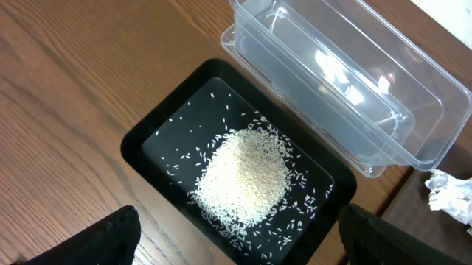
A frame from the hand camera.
How far ahead of the fingertips is the white tissue, measured along the gripper's pointing direction? No need to be exact.

20 cm.

Is the black tray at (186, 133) on the left or right of the gripper as seen in the photo?

Left.

How far ahead along the tool axis is the black tray from the TCP? No need to be exact.

24 cm.

to reach the white tissue do the jaws go right? (Y/N)

Y.

